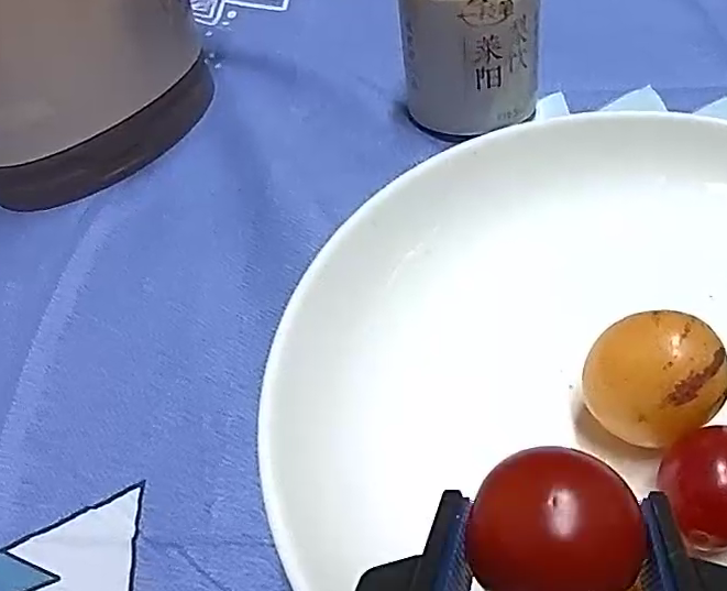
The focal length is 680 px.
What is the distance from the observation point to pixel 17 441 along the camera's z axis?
23.5 cm

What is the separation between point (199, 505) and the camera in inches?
7.96

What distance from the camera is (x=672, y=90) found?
1.070ft

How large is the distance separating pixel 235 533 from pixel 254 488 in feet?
0.052

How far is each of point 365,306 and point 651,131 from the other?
13.4 cm

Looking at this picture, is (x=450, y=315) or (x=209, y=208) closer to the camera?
(x=450, y=315)

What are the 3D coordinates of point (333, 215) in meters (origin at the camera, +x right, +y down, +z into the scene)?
(-0.013, -0.034, 0.288)

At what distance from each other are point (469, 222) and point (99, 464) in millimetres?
157

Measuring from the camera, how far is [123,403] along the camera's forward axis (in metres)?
0.238

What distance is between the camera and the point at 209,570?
0.611ft

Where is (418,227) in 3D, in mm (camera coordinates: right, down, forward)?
(18, -23, 231)

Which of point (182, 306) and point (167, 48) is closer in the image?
point (182, 306)

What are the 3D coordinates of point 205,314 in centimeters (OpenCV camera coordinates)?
(-6.3, 0.7, 26.1)

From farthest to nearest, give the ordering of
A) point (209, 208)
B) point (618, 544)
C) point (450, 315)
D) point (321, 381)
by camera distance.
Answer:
point (209, 208), point (450, 315), point (321, 381), point (618, 544)

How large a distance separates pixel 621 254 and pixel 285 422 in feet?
0.449

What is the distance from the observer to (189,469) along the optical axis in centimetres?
21.3

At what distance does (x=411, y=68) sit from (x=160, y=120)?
14.2cm

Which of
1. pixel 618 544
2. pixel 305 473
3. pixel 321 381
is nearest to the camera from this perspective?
pixel 618 544

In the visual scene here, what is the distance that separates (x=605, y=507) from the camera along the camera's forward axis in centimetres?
9.8

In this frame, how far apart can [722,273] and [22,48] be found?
332 millimetres

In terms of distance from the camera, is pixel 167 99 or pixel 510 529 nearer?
pixel 510 529

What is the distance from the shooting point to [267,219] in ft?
0.969

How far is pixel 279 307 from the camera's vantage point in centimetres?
25.5
